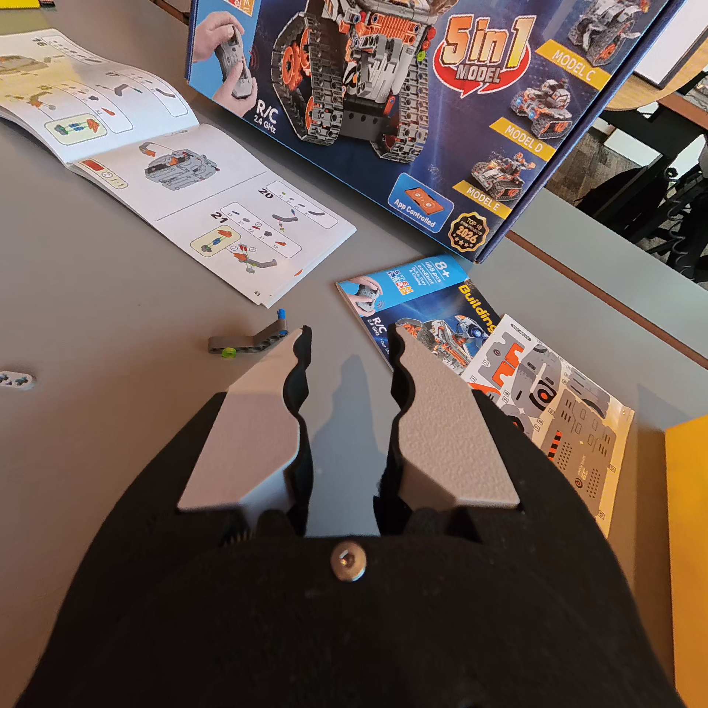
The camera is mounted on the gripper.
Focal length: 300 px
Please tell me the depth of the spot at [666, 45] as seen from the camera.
The spot at [666, 45] sits about 8.5 inches away.
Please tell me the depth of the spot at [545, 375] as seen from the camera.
The spot at [545, 375] sits about 9.6 inches away.
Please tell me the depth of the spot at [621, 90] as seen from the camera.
The spot at [621, 90] sits about 9.2 inches away.
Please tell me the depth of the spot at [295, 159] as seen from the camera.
The spot at [295, 159] sits about 11.9 inches away.
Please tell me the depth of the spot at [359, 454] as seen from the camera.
The spot at [359, 454] sits about 6.9 inches away.
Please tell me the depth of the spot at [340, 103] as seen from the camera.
The spot at [340, 103] sits about 9.4 inches away.
